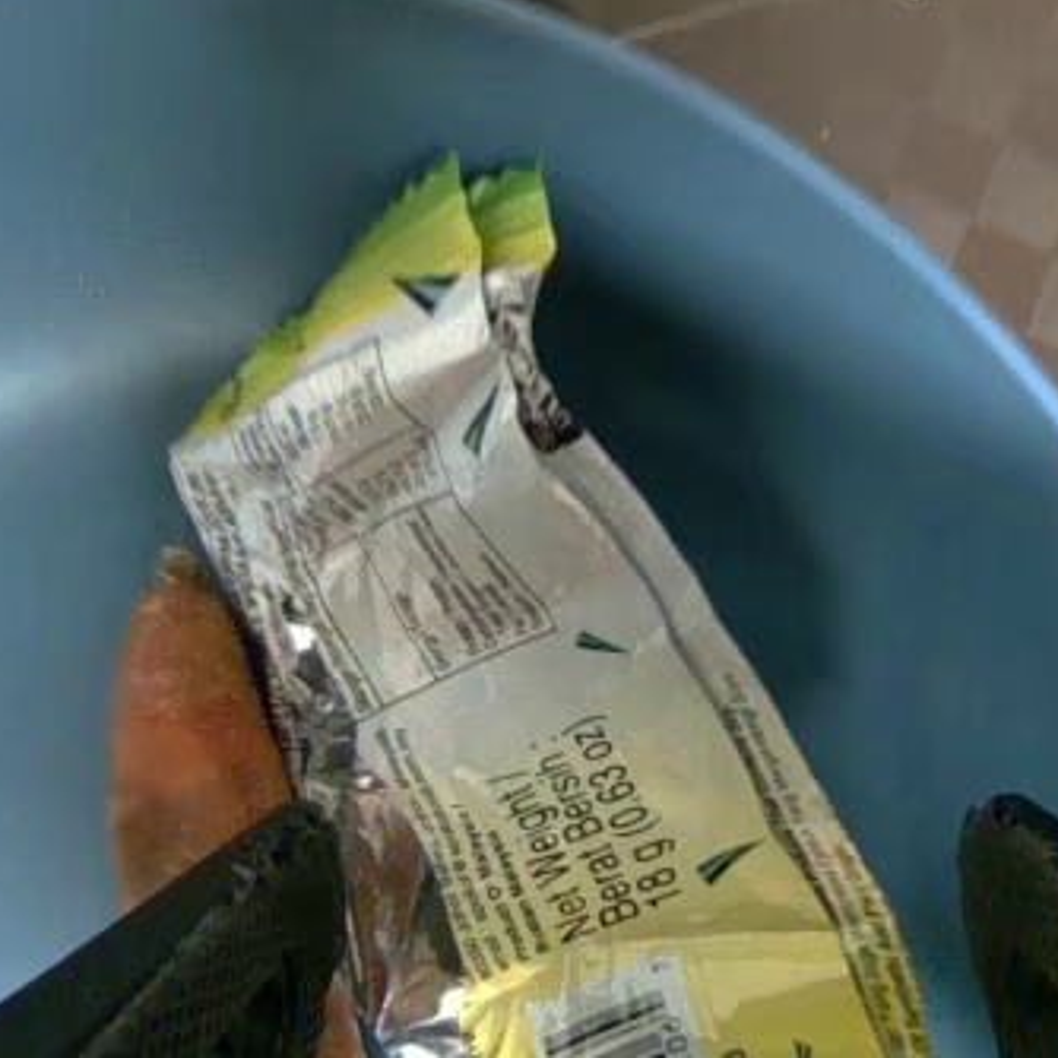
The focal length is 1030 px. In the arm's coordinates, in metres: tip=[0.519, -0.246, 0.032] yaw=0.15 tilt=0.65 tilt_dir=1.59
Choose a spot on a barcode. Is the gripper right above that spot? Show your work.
Barcode: pixel (597, 1012)
Where the gripper would land: (632, 849)
Offset right in the image ≈ -0.002 m
Offset up in the image ≈ -0.016 m
Image right, in the arm's axes = (cos(yaw), sin(yaw)) = (cos(0.15), sin(0.15)) = (0.989, 0.149)
Image up, in the arm's axes = (-sin(yaw), cos(yaw)) = (-0.149, 0.989)
Move = offset right * image right + offset up * image up = -0.002 * (0.989, 0.149) + (-0.016) * (-0.149, 0.989) = (0.000, -0.016) m
Target = tip + move = (0.519, -0.246) + (0.000, -0.016) = (0.519, -0.262) m
Length of the move = sqrt(0.000^2 + (-0.016)^2) = 0.016 m
Lined up (within 0.02 m)? 0.016 < 0.02, so yes
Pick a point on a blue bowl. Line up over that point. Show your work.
Blue bowl: pixel (14, 153)
Where the gripper would land: (632, 849)
Offset right in the image ≈ -0.062 m
Offset up in the image ≈ 0.065 m
Image right, in the arm's axes = (cos(yaw), sin(yaw)) = (cos(0.15), sin(0.15)) = (0.989, 0.149)
Image up, in the arm's axes = (-sin(yaw), cos(yaw)) = (-0.149, 0.989)
Move = offset right * image right + offset up * image up = -0.062 * (0.989, 0.149) + 0.065 * (-0.149, 0.989) = (-0.071, 0.055) m
Target = tip + move = (0.519, -0.246) + (-0.071, 0.055) = (0.448, -0.191) m
Length of the move = sqrt((-0.071)^2 + 0.055^2) = 0.090 m
Lined up already (within 0.02 m)? 0.090 >= 0.02, so no
